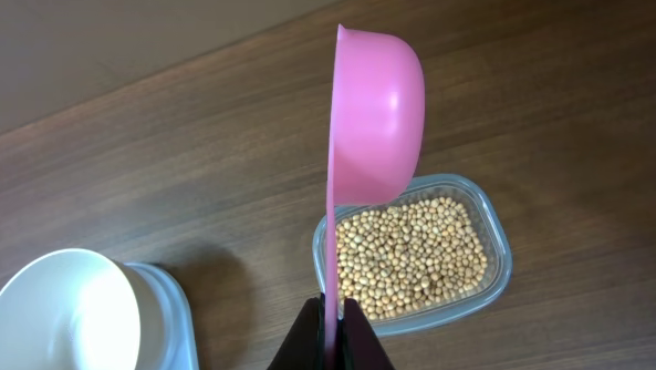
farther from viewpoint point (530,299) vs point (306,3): point (306,3)
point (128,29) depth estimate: 43.5 centimetres
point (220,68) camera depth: 49.3 centimetres
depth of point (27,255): 47.0 centimetres
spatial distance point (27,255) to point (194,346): 28.1 centimetres
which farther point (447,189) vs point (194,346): point (194,346)
